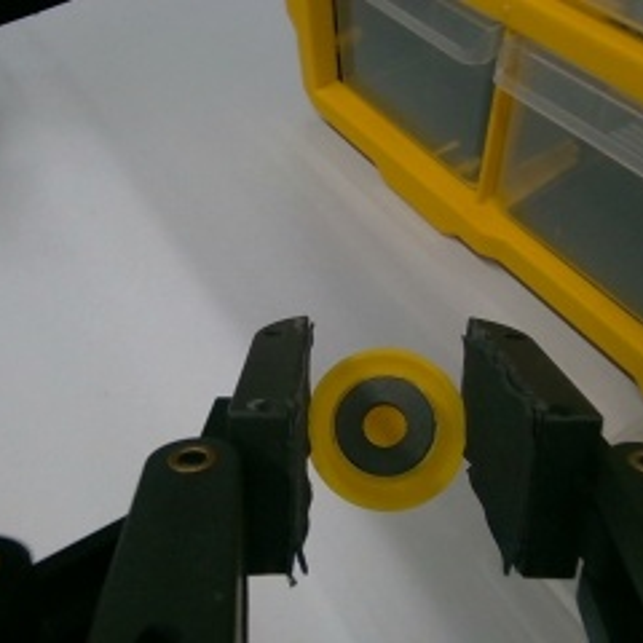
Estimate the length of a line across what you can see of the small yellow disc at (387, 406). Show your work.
Physical span: about 2.4 cm
Edge pixels: (387, 349), (387, 510)
Span in pixels = 510 - 349 = 161 px
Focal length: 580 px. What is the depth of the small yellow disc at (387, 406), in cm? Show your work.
Depth = focal length * physical span / span in pixels = 580 * 2.4 / 161 = 8.6 cm
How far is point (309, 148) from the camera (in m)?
0.334
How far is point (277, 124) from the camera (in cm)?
34.9
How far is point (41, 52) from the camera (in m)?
0.418
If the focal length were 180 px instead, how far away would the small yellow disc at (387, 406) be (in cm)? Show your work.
Depth = focal length * physical span / span in pixels = 180 * 2.4 / 161 = 2.7 cm
